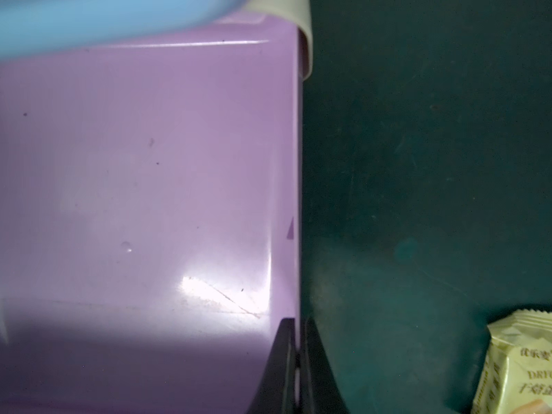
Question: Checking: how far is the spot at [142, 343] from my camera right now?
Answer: about 0.148m

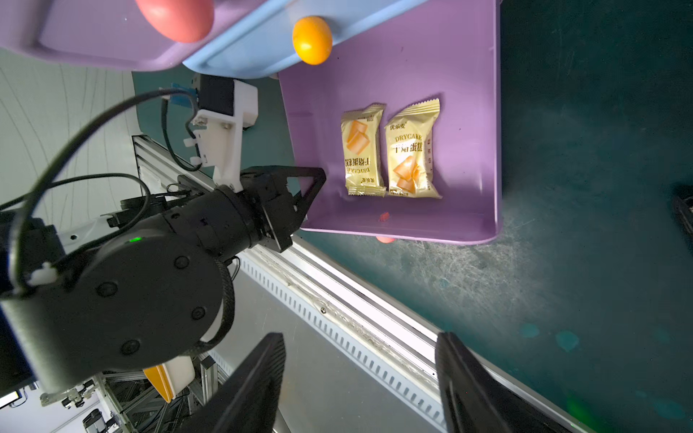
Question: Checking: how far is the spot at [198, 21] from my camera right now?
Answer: about 0.090m

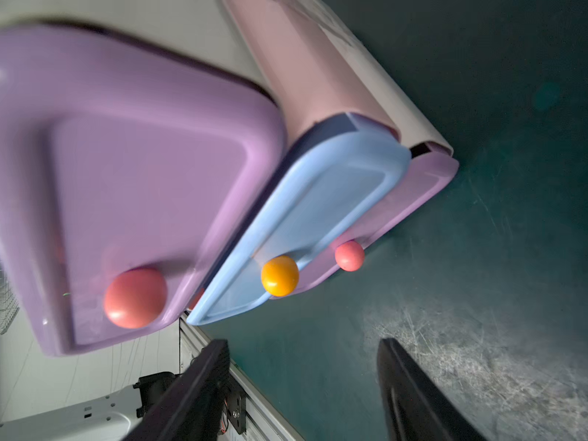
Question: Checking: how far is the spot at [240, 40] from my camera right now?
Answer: about 0.077m

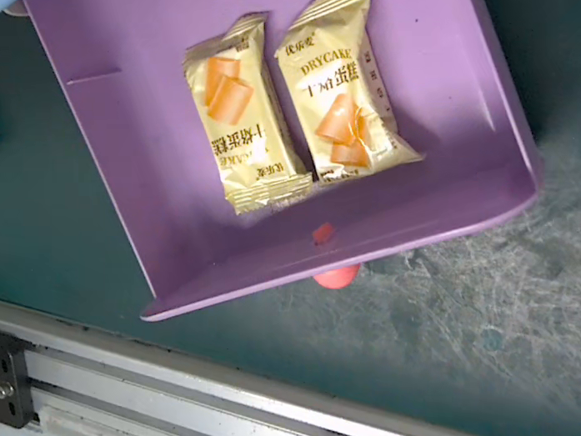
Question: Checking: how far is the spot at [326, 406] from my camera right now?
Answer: about 0.332m

